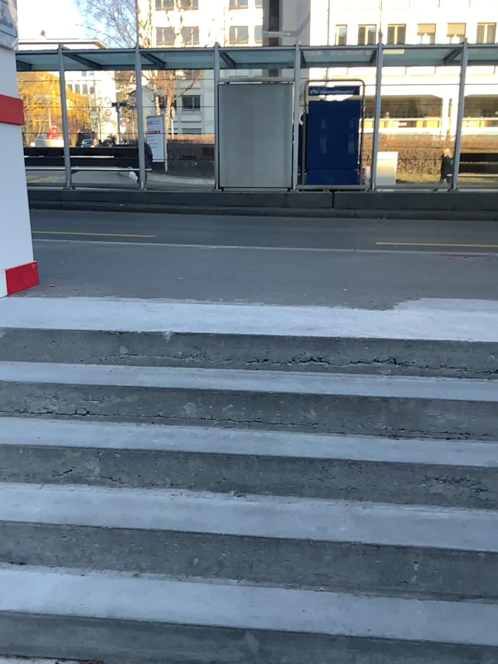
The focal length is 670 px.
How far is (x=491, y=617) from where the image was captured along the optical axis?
6.89 feet

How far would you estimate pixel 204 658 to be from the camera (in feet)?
6.91

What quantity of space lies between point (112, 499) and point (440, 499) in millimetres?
1193

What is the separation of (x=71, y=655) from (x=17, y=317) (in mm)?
1654

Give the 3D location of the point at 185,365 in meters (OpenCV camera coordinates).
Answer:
(-0.28, 0.15, 2.98)

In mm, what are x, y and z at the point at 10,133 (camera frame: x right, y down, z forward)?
(-1275, -1063, 3642)

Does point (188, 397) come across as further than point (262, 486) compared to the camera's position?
Yes

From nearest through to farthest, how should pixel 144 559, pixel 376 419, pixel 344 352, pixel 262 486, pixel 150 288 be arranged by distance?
pixel 144 559, pixel 262 486, pixel 376 419, pixel 344 352, pixel 150 288

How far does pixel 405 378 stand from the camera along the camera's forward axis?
2.80 metres

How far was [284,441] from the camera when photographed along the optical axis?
2574 mm

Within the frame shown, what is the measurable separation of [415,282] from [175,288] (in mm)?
1466

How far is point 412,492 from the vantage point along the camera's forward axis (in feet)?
8.08

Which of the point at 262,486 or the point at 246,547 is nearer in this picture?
the point at 246,547

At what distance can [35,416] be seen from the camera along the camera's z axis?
2.83 m

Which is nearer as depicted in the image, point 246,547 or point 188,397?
point 246,547

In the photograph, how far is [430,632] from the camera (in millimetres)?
2057

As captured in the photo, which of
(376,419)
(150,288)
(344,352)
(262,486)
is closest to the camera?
(262,486)

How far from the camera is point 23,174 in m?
4.21

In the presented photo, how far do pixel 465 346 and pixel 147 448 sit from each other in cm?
142

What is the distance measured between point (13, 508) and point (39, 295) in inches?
59.7

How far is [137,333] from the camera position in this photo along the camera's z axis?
310 cm

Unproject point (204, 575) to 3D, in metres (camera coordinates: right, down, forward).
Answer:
(-0.15, 0.83, 2.29)

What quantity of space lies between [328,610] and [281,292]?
77.4 inches
